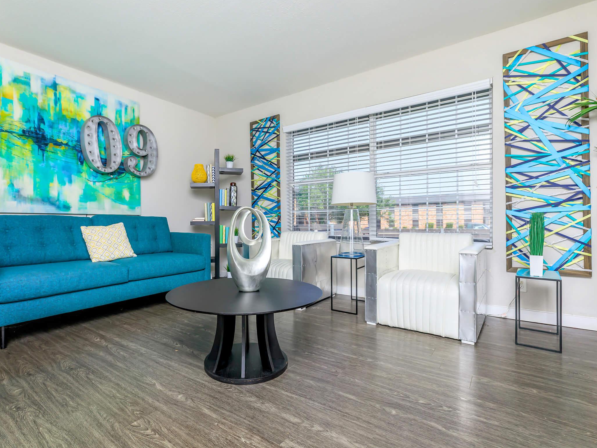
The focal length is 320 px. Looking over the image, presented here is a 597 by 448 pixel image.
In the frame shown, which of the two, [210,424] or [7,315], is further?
[7,315]

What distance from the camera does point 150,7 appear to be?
7.96ft

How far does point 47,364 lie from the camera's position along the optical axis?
1.87m

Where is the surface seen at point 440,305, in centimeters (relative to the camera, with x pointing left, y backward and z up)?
(-103, -236, -59)

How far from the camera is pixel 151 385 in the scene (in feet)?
5.38

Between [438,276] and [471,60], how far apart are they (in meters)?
2.04

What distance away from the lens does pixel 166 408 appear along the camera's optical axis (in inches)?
56.4

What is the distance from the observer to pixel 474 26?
2.81 m

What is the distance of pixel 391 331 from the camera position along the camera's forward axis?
2518mm

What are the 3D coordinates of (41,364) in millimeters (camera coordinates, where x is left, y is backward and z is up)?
(1552, -1872, -849)

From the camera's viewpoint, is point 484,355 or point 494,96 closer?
point 484,355

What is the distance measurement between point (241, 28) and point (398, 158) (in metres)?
1.99

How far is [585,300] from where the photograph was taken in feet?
8.49

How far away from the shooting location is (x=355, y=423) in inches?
53.2

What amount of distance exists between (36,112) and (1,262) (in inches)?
59.1

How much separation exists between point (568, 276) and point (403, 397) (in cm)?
204

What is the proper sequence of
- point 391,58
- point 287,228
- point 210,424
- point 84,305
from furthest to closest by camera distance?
point 287,228 > point 391,58 > point 84,305 > point 210,424

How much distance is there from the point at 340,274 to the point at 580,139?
8.00 ft

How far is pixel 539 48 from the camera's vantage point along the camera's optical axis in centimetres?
273

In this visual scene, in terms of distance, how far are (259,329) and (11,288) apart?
1.81m

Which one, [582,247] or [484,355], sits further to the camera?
[582,247]

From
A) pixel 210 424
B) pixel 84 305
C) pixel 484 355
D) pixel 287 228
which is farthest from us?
pixel 287 228

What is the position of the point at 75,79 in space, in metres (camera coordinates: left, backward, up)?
(2.42, -3.39, 1.56)
